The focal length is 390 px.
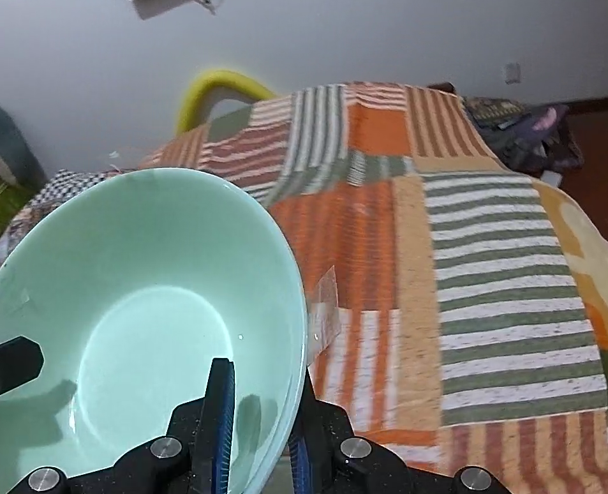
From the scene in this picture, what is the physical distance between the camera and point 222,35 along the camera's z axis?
1.299 meters

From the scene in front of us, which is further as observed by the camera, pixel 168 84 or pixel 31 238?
pixel 168 84

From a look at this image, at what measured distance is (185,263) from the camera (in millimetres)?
144

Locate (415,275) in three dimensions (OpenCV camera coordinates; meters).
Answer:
(0.099, 0.024, 0.338)

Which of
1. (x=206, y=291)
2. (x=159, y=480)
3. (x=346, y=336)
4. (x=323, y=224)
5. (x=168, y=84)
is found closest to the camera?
(x=159, y=480)

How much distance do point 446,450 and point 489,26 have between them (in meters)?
1.657

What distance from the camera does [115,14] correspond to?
117.6 cm

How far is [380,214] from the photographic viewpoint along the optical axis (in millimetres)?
397

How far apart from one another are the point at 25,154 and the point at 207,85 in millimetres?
839

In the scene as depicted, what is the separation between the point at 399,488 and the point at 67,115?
69.95 inches

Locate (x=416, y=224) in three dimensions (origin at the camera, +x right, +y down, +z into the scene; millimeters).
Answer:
(111, -23, 380)

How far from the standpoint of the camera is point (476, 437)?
21.6cm

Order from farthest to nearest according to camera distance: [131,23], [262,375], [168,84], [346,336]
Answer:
[168,84] → [131,23] → [346,336] → [262,375]

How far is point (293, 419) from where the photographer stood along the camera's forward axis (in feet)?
0.259

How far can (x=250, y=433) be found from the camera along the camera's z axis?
110 mm

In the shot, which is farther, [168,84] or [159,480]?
[168,84]

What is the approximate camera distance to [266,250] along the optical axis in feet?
0.367

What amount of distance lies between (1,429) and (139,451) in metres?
0.098

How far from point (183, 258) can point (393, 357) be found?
198 millimetres

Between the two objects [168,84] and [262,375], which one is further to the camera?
[168,84]

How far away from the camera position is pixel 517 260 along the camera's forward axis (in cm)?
30.8

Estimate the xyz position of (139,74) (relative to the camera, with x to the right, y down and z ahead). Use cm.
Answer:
(-61.9, -68.9, 134.7)

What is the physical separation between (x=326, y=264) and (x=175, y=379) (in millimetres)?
234
